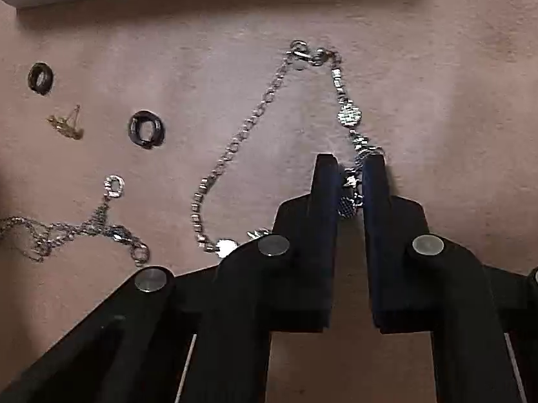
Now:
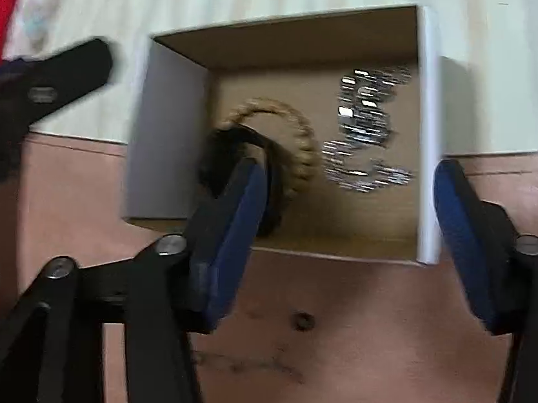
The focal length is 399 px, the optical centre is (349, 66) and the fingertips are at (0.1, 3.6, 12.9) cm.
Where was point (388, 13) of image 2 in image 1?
out of view
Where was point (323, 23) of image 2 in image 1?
out of view
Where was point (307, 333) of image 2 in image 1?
[153, 150]
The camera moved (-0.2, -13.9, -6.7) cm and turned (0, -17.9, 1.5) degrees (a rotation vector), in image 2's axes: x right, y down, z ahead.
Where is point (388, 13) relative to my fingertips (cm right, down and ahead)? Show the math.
Match in image 1: out of view, so can't triangulate
Depth ≈ 19.6 cm
Right of the camera = (x − centre x) × depth ÷ focal length = (388 − 349) × 19.6 ÷ 399 = 1.9 cm
Down from the camera = (y − centre y) × depth ÷ focal length = (13 − 66) × 19.6 ÷ 399 = -2.6 cm
From the fingertips = (right, down, depth) − fingertips = (1.9, -2.6, 19.6) − (0.1, 3.6, 12.9) = (1.8, -6.2, 6.7) cm
Would closing now pinch that exact spot? no
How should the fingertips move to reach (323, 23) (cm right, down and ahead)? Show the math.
Match in image 1: out of view, so can't triangulate
Depth ≈ 21.0 cm
Right of the camera = (x − centre x) × depth ÷ focal length = (323 − 349) × 21.0 ÷ 399 = -1.4 cm
Down from the camera = (y − centre y) × depth ÷ focal length = (23 − 66) × 21.0 ÷ 399 = -2.3 cm
From the fingertips = (right, down, depth) − fingertips = (-1.4, -2.3, 21.0) − (0.1, 3.6, 12.9) = (-1.5, -5.9, 8.1) cm
Would closing now pinch that exact spot? no
